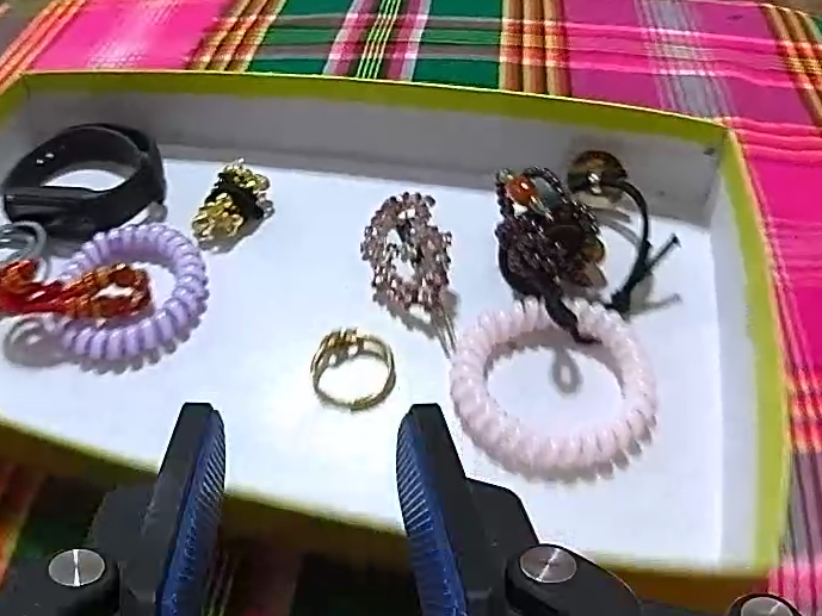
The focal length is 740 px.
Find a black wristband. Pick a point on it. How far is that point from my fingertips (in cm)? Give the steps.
Where the fingertips would meet: pixel (311, 444), depth ≈ 12.9 cm
Black wristband: pixel (61, 210), depth ≈ 25.0 cm
Ahead = object depth − fingertip depth = 25.0 − 12.9 = 12.1 cm
Right of the fingertips ≈ -8.7 cm
Down from the fingertips ≈ -4.8 cm
Distance = √(ahead² + right² + down²) = √(12.1² + (-8.7)² + (-4.8)²) = 15.7 cm
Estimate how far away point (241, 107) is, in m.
0.272
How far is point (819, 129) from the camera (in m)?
0.253
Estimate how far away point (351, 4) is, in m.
0.366
